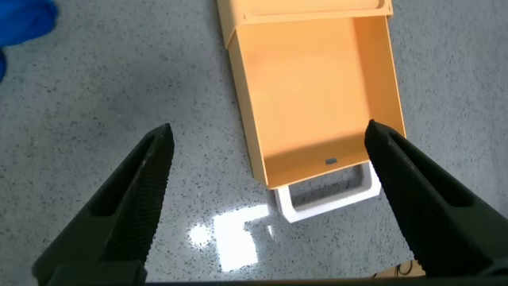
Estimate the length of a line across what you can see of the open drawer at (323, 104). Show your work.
Real size ≈ 20.0 cm
Edges: (240, 113), (399, 96)
Size in the image = √((399 - 240)² + (113 - 96)²) = 160 px
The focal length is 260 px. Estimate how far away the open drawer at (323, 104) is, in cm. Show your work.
Depth = focal length · real size / size in the image = 260 · 20.0 / 160 = 32.5 cm
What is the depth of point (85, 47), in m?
0.292
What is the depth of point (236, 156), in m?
0.332
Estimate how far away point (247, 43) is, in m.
0.329
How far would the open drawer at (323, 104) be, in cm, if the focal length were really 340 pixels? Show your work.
Depth = focal length · real size / size in the image = 340 · 20.0 / 160 = 42.5 cm
